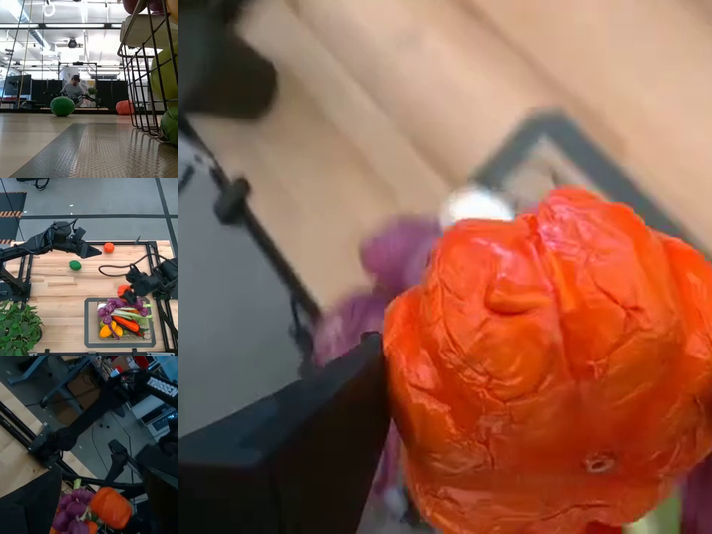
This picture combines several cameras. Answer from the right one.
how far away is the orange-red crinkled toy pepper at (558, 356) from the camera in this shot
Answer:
About 8.3 cm
